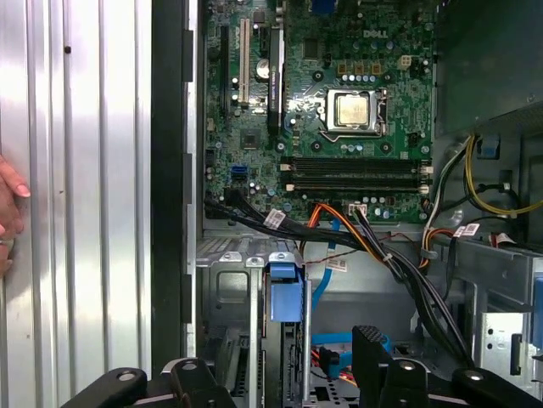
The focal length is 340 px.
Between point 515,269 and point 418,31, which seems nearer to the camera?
point 515,269

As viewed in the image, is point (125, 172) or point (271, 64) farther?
point (125, 172)

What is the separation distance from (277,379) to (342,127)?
251 millimetres

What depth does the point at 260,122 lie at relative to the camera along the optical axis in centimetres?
36.1

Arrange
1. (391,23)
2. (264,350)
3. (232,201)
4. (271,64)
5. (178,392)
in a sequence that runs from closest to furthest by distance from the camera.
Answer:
(178,392) < (264,350) < (271,64) < (232,201) < (391,23)

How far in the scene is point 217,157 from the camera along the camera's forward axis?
0.361 meters

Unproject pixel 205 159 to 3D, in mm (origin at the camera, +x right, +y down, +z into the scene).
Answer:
(-67, -52, 353)

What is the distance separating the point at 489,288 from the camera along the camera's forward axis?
26.8 cm

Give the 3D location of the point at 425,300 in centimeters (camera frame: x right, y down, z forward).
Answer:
(13.0, 7.7, 28.0)

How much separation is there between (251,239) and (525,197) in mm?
306

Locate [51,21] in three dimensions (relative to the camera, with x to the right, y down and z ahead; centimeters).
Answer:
(-24.6, -21.0, 37.3)

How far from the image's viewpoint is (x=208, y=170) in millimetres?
351

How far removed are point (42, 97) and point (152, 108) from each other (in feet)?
0.856

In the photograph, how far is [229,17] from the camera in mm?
355

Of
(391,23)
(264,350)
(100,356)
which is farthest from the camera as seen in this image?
(100,356)

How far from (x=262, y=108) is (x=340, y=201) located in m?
0.129

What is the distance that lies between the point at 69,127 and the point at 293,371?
0.350 meters

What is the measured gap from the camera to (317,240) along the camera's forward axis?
314 mm

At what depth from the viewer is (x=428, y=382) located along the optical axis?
110mm

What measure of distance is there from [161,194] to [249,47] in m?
0.223

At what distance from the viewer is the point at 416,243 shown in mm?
374

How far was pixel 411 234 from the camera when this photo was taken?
373 mm

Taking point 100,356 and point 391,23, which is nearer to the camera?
point 391,23
